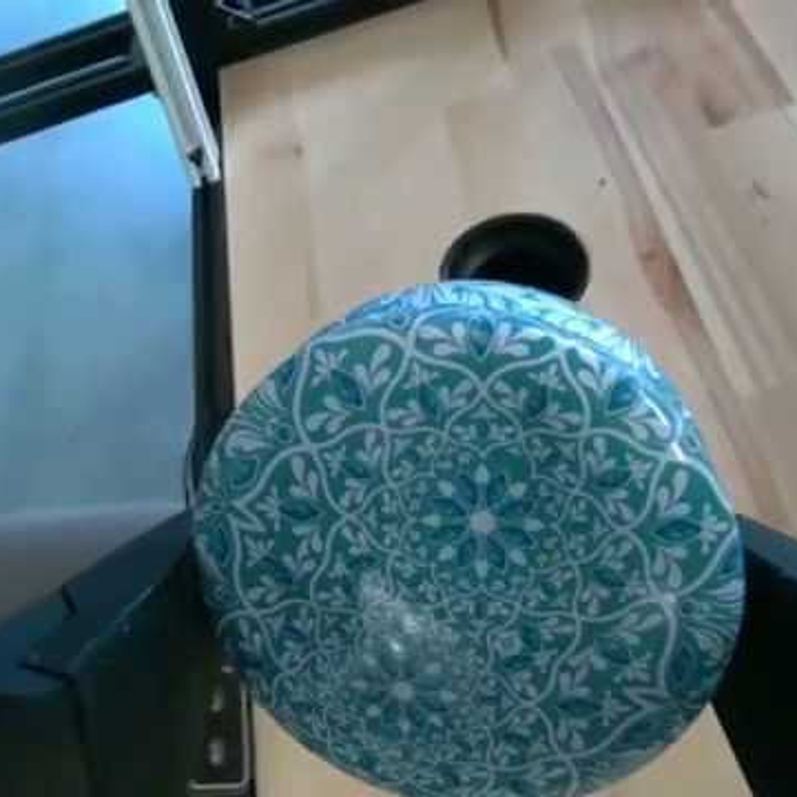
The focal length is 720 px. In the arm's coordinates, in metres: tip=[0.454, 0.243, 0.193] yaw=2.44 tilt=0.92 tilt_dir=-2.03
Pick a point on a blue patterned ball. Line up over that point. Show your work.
Blue patterned ball: pixel (474, 532)
Where the gripper would land: (463, 519)
Offset right in the picture: about 0.008 m
Offset up in the picture: about -0.013 m
Picture right, in the arm's axes = (cos(yaw), sin(yaw)) = (cos(2.44), sin(2.44)) = (-0.764, 0.645)
Picture up, in the arm's axes = (-sin(yaw), cos(yaw)) = (-0.645, -0.764)
Move = offset right * picture right + offset up * picture up = 0.008 * (-0.764, 0.645) + (-0.013) * (-0.645, -0.764) = (0.002, 0.015) m
New position = tip + move = (0.454, 0.243) + (0.002, 0.015) = (0.456, 0.258) m
Length of the move = sqrt(0.002^2 + 0.015^2) = 0.015 m
Lined up before the move (within 0.02 m)? 0.015 < 0.02, so yes
